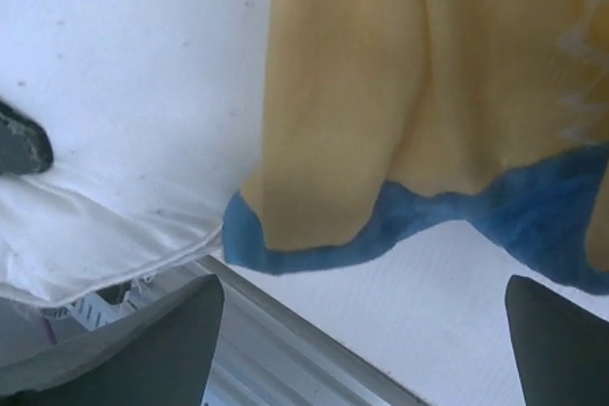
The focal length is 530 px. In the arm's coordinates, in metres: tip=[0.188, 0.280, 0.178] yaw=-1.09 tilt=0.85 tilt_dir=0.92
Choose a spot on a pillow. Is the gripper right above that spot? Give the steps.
Pillow: pixel (105, 14)
Going straight down, the gripper lands at: (496, 223)
Gap right in the image ≈ -0.037 m
Gap up in the image ≈ 0.069 m
Image right, in the arm's axes = (cos(yaw), sin(yaw)) = (cos(-1.09), sin(-1.09)) = (0.462, -0.887)
Image up, in the arm's axes = (-sin(yaw), cos(yaw)) = (0.887, 0.462)
Move = gap right · image right + gap up · image up = -0.037 · (0.462, -0.887) + 0.069 · (0.887, 0.462) = (0.044, 0.065) m
Goal = tip + move = (0.188, 0.280) + (0.044, 0.065) = (0.232, 0.345) m
Length of the move = √(0.044² + 0.065²) = 0.078 m
Lined up (within 0.02 m)? 0.078 ≥ 0.02, so no
